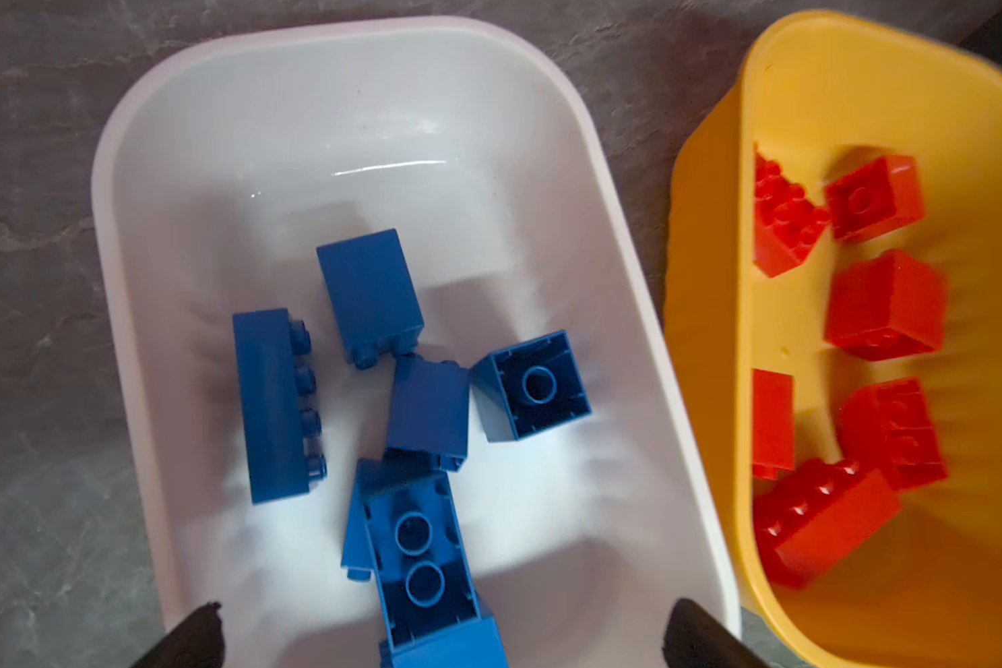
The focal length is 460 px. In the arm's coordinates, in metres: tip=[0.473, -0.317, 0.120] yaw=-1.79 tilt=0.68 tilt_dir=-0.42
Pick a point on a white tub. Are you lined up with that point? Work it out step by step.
White tub: pixel (285, 141)
Where the gripper would land, going straight down: (409, 566)
Error right in the picture ≈ -0.051 m
Error up in the picture ≈ 0.151 m
Picture right, in the arm's axes = (cos(yaw), sin(yaw)) = (cos(-1.79), sin(-1.79)) = (-0.217, -0.976)
Picture up, in the arm's axes = (-sin(yaw), cos(yaw)) = (0.976, -0.217)
Move = error right × picture right + error up × picture up = -0.051 × (-0.217, -0.976) + 0.151 × (0.976, -0.217) = (0.158, 0.017) m
Target = tip + move = (0.473, -0.317) + (0.158, 0.017) = (0.631, -0.300) m
Length of the move = √(0.158² + 0.017²) = 0.159 m
Lined up (within 0.02 m)? 0.159 ≥ 0.02, so no
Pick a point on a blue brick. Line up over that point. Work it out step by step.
Blue brick: pixel (271, 338)
Where the gripper would land, going straight down: (409, 566)
Error right in the picture ≈ -0.050 m
Error up in the picture ≈ 0.074 m
Picture right, in the arm's axes = (cos(yaw), sin(yaw)) = (cos(-1.79), sin(-1.79)) = (-0.217, -0.976)
Picture up, in the arm's axes = (-sin(yaw), cos(yaw)) = (0.976, -0.217)
Move = error right × picture right + error up × picture up = -0.050 × (-0.217, -0.976) + 0.074 × (0.976, -0.217) = (0.083, 0.033) m
Target = tip + move = (0.473, -0.317) + (0.083, 0.033) = (0.556, -0.284) m
Length of the move = √(0.083² + 0.033²) = 0.089 m
Lined up before the move (within 0.02 m)? 0.089 ≥ 0.02, so no
